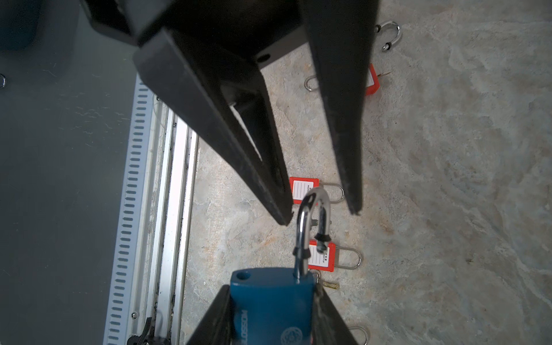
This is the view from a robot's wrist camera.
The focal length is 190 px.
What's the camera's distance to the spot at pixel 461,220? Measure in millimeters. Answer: Approx. 289 millimeters.
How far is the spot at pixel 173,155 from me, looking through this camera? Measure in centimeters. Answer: Approx. 34.5 centimeters.
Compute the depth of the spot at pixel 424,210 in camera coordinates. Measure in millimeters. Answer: Approx. 296 millimeters.
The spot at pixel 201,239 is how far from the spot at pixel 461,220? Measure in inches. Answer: Approx. 16.0 inches.
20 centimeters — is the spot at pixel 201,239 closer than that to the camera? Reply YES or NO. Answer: NO.
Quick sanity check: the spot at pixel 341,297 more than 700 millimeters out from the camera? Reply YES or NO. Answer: NO.
